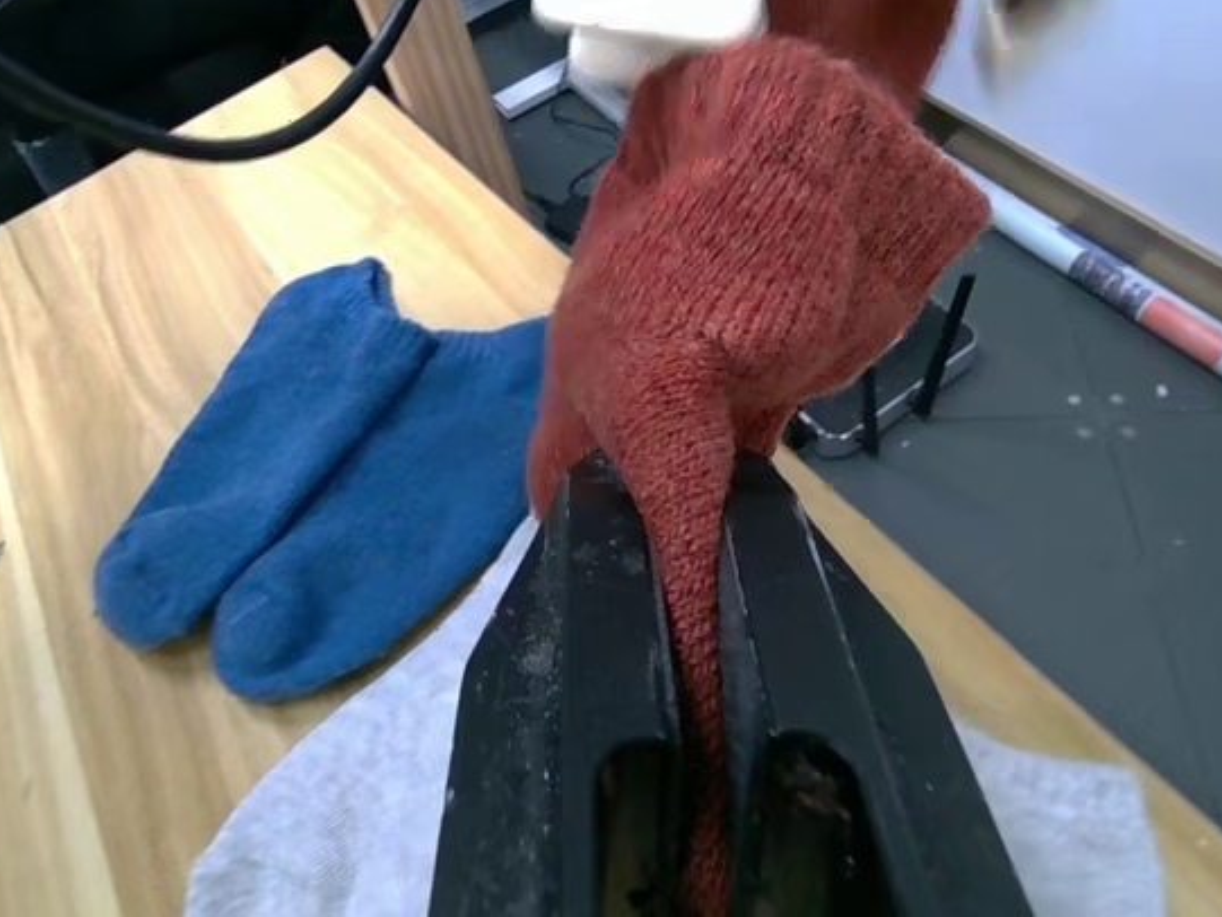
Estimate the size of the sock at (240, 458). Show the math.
Actual size: about 16.6 cm
Edges: (105, 618), (387, 286)
Apparent size = sqrt((387 - 105)^2 + (618 - 286)^2) = 436 px
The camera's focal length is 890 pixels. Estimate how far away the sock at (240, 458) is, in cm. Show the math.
Distance = focal length * actual size / apparent size = 890 * 16.6 / 436 = 33.9 cm
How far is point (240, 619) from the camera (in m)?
0.277
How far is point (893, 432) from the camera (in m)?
1.070
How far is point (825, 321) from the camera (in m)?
0.081
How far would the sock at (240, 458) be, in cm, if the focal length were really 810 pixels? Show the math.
Distance = focal length * actual size / apparent size = 810 * 16.6 / 436 = 30.8 cm
